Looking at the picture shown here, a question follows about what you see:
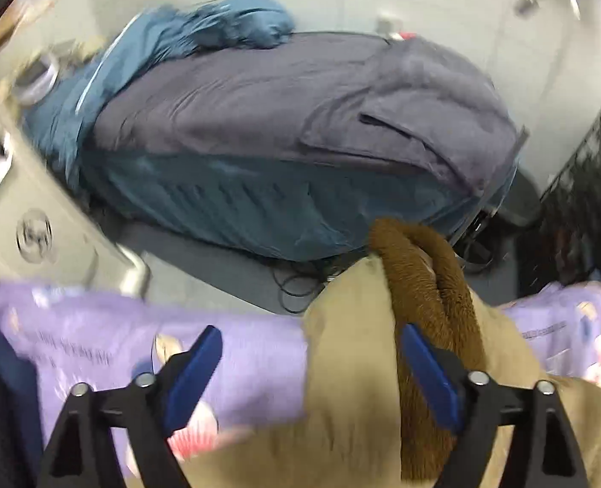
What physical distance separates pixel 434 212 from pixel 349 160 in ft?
0.637

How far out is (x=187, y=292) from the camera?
0.935m

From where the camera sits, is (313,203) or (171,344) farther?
(313,203)

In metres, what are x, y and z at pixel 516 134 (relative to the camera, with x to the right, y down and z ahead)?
(0.414, -0.219, 0.342)

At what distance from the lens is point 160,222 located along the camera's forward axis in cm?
99.7

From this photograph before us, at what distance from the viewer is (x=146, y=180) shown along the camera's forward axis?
0.744 metres

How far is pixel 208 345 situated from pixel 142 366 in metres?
0.200

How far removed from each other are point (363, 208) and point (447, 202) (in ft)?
0.544

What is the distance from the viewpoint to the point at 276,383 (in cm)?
21.4

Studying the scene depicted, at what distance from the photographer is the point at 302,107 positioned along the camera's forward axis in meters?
0.405

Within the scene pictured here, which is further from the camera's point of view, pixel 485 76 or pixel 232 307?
pixel 232 307

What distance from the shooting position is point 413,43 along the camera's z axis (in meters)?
0.490

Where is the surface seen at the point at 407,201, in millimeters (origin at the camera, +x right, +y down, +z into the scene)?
(194, -78, 442)

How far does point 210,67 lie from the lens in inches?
24.64

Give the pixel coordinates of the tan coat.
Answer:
(348, 397)

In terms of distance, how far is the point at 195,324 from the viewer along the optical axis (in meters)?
0.252

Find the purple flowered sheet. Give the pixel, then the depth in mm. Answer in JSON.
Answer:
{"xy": [113, 350], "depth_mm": 225}

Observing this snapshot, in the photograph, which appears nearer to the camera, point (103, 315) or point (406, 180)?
point (103, 315)

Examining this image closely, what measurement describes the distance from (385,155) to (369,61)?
1.136 feet
